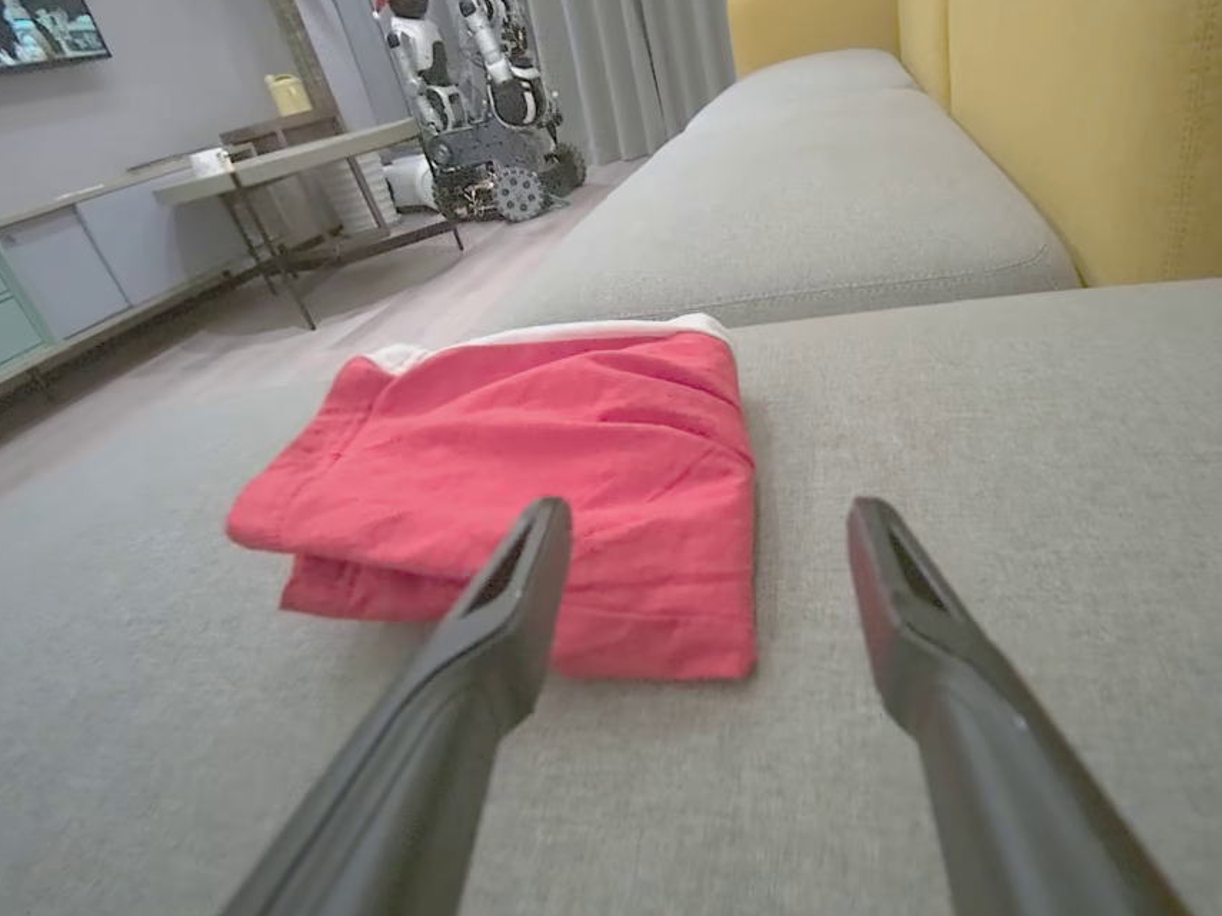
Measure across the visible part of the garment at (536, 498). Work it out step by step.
Real size ≈ 16.6 cm
Edge pixels: (237, 498), (753, 498)
Size in the image = 753 − 237 = 516 px
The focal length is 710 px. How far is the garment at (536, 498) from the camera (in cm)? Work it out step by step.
Distance = focal length × real size ÷ size in the image = 710 × 16.6 ÷ 516 = 22.8 cm
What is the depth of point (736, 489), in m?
0.234
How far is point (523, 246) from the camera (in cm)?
239.6
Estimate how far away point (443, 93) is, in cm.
323.6
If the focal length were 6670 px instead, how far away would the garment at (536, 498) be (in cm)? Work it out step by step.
Distance = focal length × real size ÷ size in the image = 6670 × 16.6 ÷ 516 = 214.6 cm
